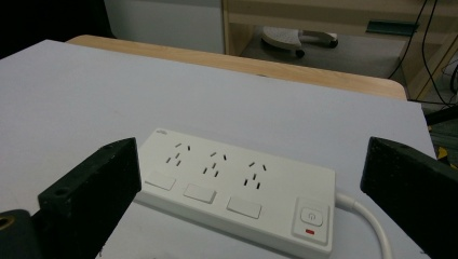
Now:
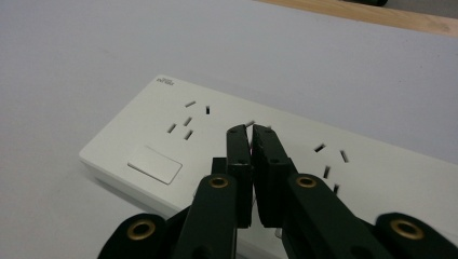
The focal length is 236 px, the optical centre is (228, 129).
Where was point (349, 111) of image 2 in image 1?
[276, 142]
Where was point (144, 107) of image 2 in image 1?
[150, 149]
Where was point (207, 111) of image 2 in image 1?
[189, 149]
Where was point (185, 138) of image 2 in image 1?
[176, 165]
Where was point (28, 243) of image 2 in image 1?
hidden
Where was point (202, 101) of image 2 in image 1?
[185, 143]
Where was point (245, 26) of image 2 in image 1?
[212, 88]
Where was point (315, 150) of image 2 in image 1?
[249, 165]
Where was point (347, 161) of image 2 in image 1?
[266, 170]
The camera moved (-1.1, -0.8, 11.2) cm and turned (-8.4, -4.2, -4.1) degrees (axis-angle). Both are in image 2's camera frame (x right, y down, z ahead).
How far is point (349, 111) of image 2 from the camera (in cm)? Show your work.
Match in image 1: (276, 142)
Lens distortion: small
Without the rotation = (276, 142) rotated by (8.4, 4.2, 4.1) degrees = (295, 111)
Disparity in x = 295 - 349 = -54 px
Pixels from centre = 295 - 228 = 67 px
Depth = (focal length * move right - pixels from centre * move ahead) / disparity = (236 * (-1.1) - 67 * 11.2) / (-54) = (-259.6 - 750.4) / (-54) = -1010 / (-54) = 18.7 cm
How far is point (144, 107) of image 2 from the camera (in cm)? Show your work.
Match in image 1: (150, 149)
Lens distortion: small
Without the rotation = (150, 149) rotated by (8.4, 4.2, 4.1) degrees = (169, 109)
Disparity in x = 169 - 144 = 25 px
Pixels from centre = 169 - 228 = -59 px
Depth = (focal length * move right - pixels from centre * move ahead) / disparity = (236 * (-1.1) - (-59) * 11.2) / 25 = (-259.6 - (-660.8)) / 25 = 401.2 / 25 = 16.0 cm
